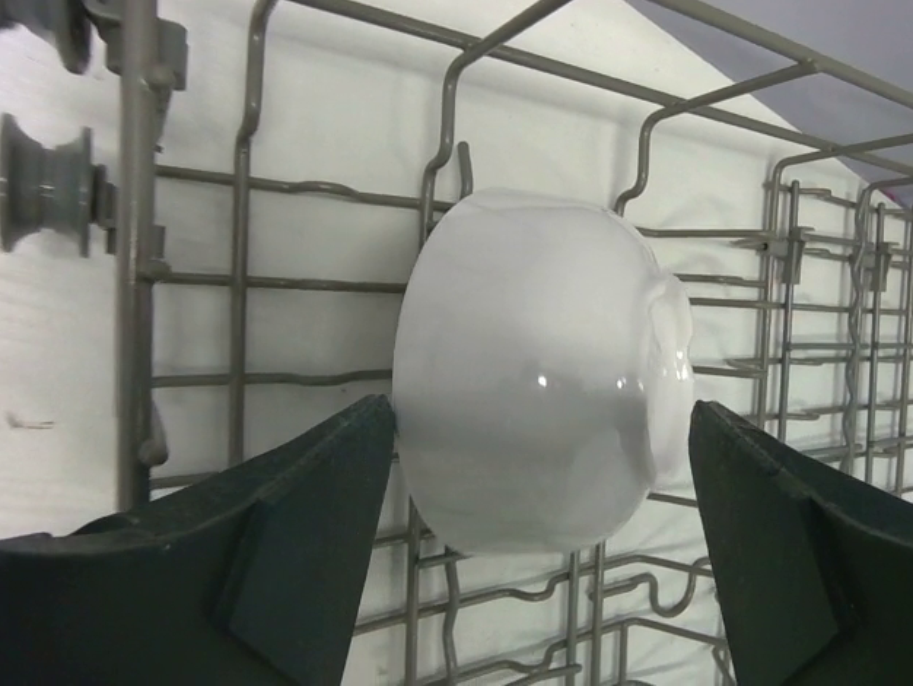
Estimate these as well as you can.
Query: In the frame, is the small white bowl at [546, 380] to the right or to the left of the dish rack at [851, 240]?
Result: left
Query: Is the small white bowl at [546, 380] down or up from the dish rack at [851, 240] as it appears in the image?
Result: down
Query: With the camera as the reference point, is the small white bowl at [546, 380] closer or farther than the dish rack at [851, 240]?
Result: closer
